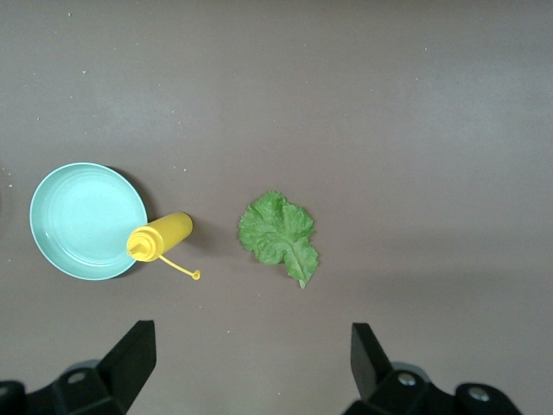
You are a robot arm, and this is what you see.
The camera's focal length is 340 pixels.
Question: If the yellow squeeze bottle at [152, 239] stays put and the leaf is nudged so they separate, which way is the leaf nudged, right or left, as the camera sees it?
Answer: right

Question: If the image were wrongly displayed as its mirror image, which way would one look from the yellow squeeze bottle at [152, 239] to find the leaf, right or left?
Answer: left

